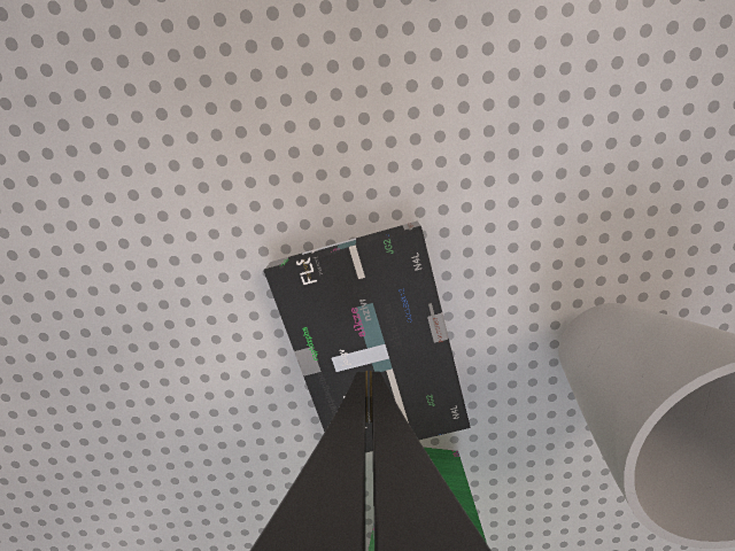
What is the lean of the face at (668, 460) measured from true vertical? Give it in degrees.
11 degrees
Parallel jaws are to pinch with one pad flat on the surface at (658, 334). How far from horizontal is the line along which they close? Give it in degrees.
10 degrees
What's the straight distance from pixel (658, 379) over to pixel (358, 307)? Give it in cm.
9.3 cm
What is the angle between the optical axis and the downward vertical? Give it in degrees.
18 degrees
